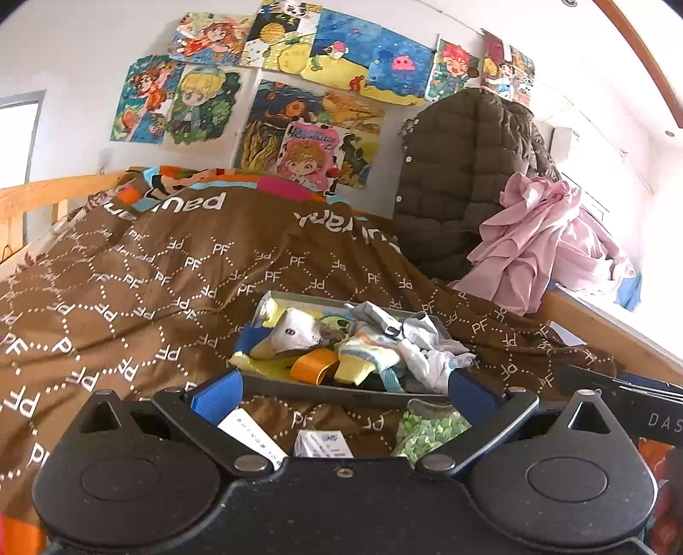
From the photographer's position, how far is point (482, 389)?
0.344 ft

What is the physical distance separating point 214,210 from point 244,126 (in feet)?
1.798

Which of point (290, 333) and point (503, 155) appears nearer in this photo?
point (290, 333)

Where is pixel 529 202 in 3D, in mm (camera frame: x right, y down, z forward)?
(431, -215, 637)

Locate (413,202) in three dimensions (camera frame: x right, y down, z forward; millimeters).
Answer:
(211, -289, 957)

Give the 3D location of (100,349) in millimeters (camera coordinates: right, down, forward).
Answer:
(-277, 62, 279)

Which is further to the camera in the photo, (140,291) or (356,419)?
(140,291)

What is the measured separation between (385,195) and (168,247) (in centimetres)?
91.5

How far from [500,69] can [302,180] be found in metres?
1.109

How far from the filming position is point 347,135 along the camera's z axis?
3.695 ft

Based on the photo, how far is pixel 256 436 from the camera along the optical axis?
275mm

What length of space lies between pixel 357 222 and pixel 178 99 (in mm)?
865

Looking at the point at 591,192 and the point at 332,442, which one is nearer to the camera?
the point at 332,442

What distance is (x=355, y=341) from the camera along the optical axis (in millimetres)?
443

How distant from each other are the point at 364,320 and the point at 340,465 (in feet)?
1.386

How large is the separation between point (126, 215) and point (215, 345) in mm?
495

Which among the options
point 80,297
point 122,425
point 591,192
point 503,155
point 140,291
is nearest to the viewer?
point 122,425

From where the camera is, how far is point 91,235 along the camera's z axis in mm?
478

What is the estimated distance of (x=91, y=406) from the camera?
0.068 metres

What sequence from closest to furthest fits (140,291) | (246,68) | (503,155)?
1. (140,291)
2. (503,155)
3. (246,68)

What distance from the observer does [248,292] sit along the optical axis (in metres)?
0.594

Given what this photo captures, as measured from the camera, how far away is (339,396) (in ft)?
1.296

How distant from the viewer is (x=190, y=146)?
99.5 centimetres
